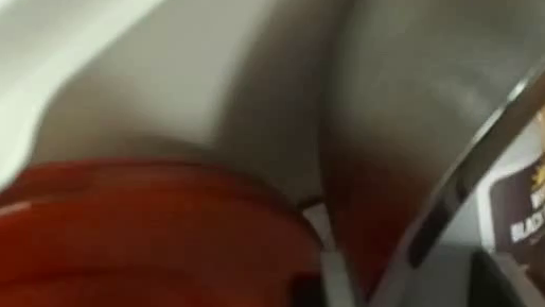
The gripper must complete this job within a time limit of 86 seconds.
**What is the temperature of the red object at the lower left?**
The temperature of the red object cannot be determined from the photo.

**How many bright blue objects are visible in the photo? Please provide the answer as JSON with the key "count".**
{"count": 0}

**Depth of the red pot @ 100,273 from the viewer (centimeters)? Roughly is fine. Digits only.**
19

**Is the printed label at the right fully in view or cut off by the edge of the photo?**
The printed label is cut off by the right edge of the photo.

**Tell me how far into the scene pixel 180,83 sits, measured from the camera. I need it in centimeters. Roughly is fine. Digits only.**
18

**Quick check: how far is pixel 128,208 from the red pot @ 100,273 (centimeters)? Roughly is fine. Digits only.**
3

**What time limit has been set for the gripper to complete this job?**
86 seconds.

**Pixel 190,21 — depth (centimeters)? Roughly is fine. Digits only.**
17

